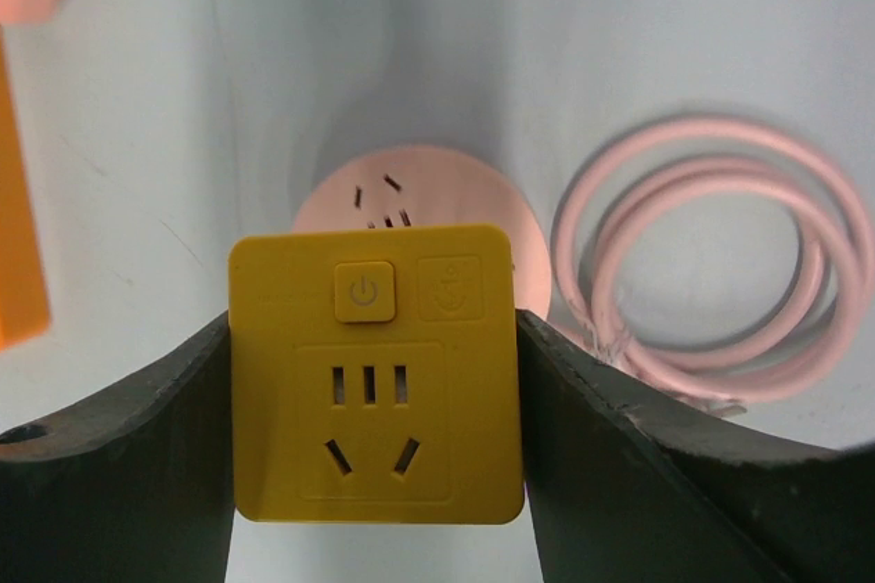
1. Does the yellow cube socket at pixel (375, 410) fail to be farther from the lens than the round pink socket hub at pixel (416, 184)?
yes
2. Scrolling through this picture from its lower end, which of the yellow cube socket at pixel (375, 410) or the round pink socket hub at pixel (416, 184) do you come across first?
the yellow cube socket
